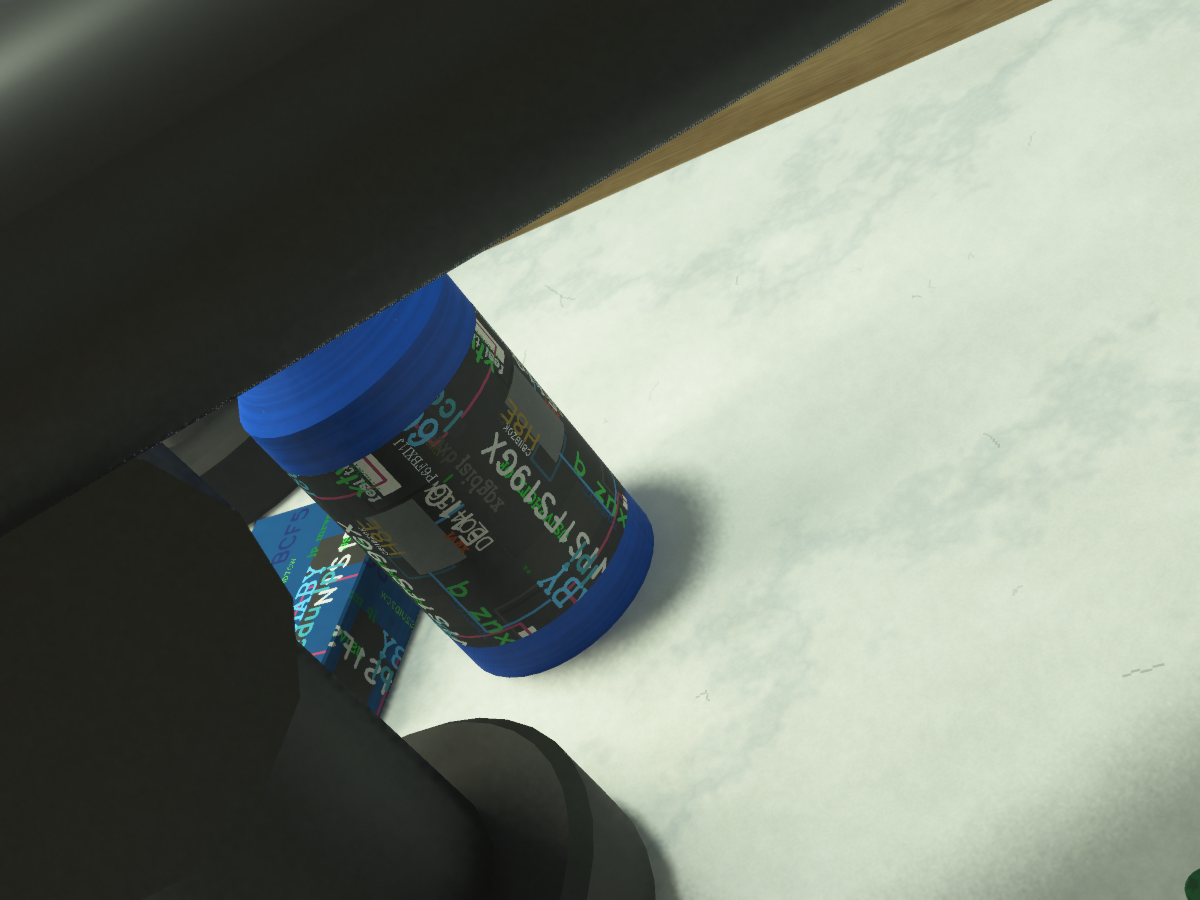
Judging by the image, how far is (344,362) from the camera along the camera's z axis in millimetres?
411

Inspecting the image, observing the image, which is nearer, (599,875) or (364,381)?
(599,875)

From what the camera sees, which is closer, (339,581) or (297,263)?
(297,263)

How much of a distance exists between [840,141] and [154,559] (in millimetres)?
365

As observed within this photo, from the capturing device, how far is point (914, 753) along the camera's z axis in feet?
1.23

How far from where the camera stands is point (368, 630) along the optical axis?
0.51m

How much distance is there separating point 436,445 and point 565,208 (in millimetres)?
2073

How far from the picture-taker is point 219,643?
0.29m

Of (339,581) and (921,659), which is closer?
(921,659)

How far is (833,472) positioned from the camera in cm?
45.9

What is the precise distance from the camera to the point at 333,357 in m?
0.41

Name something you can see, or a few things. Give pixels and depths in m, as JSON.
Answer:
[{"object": "bottle", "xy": [459, 481], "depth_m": 0.430}]

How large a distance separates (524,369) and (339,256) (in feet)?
0.74

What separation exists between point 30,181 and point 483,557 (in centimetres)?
23.8

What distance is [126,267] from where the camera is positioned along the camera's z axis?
22.2 cm

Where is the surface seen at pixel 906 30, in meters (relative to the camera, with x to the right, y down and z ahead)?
(0.422, -0.577, 2.244)

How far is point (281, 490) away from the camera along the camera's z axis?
630mm

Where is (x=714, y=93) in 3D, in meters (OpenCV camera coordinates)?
(0.017, -0.053, 0.241)
